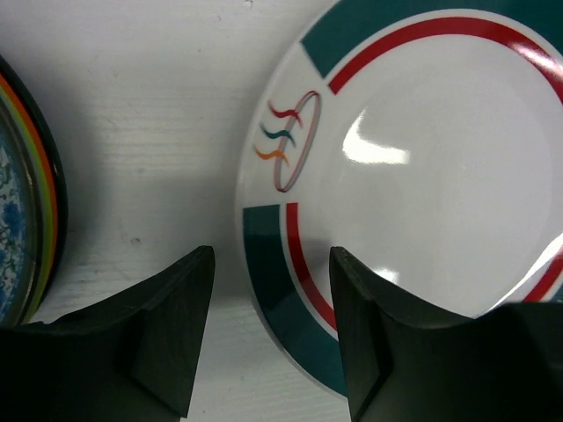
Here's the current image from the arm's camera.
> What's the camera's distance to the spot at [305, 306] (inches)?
Roughly 6.4 inches from the viewpoint.
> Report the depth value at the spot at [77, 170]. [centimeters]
That's 13.3 centimeters.
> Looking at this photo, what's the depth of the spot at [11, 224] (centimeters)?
10.9 centimeters, roughly.
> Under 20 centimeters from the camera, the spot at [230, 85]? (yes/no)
Yes.
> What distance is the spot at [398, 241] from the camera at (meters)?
Around 0.168 meters.
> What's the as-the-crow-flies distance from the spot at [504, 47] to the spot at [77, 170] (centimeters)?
Estimated: 19.4 centimeters.
